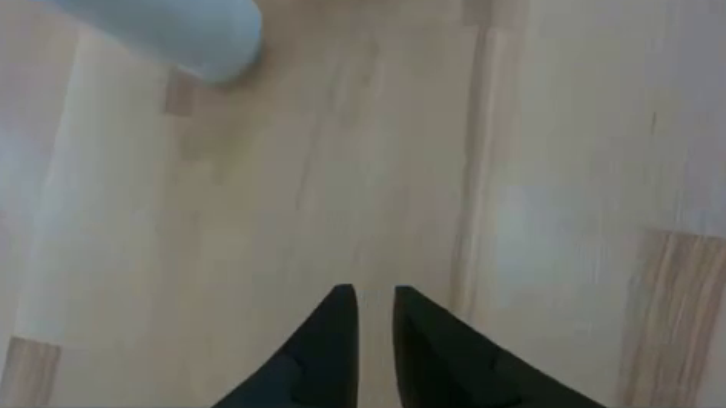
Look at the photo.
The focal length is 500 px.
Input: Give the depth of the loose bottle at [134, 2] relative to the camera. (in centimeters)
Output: 13.8
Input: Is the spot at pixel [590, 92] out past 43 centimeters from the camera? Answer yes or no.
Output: no
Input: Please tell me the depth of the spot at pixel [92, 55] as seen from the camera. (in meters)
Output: 0.198
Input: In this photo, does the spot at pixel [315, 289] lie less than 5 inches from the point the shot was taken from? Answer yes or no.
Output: no
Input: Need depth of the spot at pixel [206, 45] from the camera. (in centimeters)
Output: 16.7
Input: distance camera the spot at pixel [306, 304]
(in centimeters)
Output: 17.3
